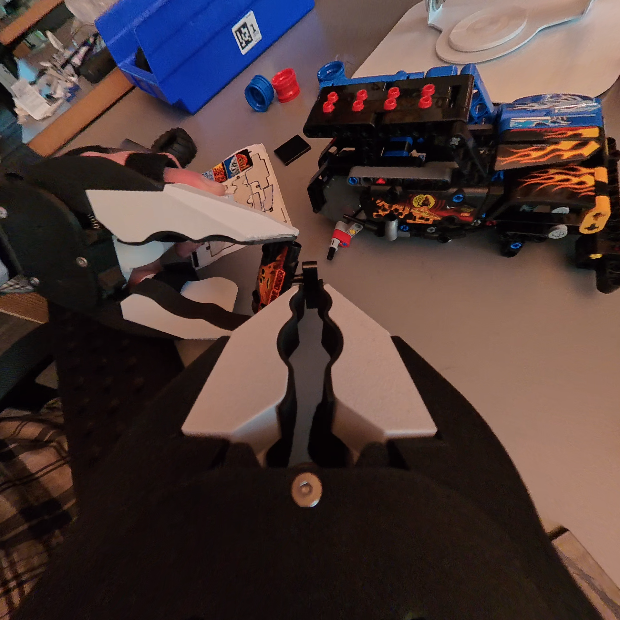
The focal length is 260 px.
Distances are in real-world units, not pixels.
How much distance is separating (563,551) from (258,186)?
1.079 feet

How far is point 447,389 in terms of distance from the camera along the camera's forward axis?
0.075 m

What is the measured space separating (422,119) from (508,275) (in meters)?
0.106

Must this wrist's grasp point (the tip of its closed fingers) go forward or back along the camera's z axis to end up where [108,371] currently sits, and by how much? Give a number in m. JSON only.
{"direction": "forward", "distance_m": 0.057}

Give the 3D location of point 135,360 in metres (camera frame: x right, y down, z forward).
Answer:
(-0.138, 0.040, 0.206)

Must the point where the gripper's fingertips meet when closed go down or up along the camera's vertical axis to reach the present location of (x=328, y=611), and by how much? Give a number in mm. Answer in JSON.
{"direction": "down", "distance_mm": 57}

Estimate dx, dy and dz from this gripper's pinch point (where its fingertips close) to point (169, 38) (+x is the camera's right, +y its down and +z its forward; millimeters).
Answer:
(-177, -325, 173)

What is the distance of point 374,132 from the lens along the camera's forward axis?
130mm

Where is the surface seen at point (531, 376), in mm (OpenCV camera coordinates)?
(117, 35, 138)

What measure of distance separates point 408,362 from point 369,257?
129 mm

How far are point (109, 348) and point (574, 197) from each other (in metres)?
0.316

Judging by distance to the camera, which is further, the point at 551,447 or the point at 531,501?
the point at 551,447

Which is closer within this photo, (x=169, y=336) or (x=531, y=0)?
(x=169, y=336)

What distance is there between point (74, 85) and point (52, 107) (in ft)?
0.214

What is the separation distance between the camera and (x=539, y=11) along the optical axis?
0.768 feet

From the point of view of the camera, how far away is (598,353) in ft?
0.434

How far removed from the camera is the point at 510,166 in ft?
0.392

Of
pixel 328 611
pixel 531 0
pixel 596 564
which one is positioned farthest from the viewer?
pixel 531 0

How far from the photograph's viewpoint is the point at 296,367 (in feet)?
0.596

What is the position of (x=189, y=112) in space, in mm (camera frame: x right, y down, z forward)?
(-184, -301, 396)

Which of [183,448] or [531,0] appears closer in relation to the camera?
[183,448]

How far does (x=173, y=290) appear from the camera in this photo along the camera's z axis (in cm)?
16.5

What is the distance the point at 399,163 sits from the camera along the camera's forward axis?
0.148 m

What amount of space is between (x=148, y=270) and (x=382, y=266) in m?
0.167

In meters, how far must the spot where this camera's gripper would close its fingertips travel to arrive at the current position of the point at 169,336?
0.097

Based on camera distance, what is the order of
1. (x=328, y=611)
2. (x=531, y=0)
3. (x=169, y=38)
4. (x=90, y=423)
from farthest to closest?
(x=169, y=38), (x=531, y=0), (x=90, y=423), (x=328, y=611)

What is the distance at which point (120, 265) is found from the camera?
16.3cm
